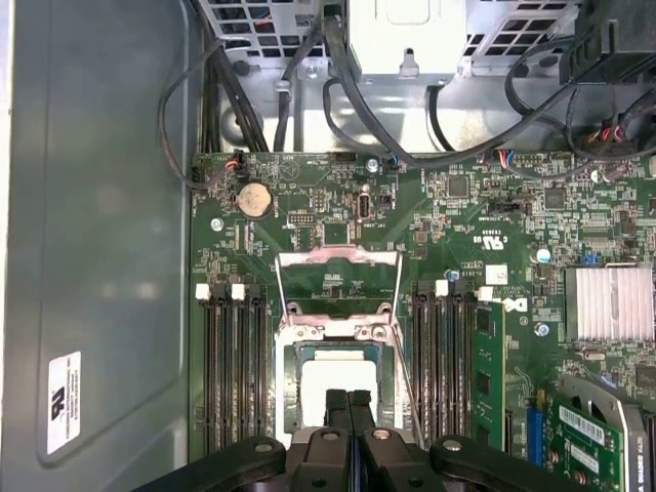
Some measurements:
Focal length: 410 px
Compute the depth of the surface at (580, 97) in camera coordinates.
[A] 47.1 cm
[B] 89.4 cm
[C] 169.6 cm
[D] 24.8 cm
D
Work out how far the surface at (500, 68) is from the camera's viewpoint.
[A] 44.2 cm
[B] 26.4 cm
B
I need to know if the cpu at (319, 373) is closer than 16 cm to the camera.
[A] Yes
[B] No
B
